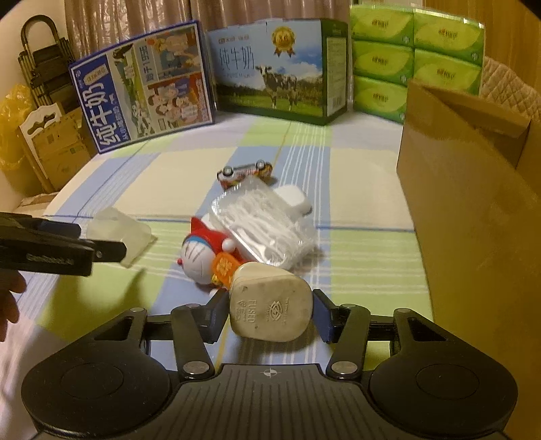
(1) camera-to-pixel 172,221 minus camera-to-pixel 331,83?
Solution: -4.3 inches
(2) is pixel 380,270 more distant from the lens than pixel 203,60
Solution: No
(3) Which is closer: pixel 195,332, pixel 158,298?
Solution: Pixel 195,332
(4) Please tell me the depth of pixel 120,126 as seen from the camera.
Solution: 16.8 inches
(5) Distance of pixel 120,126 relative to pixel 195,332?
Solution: 20.5 inches
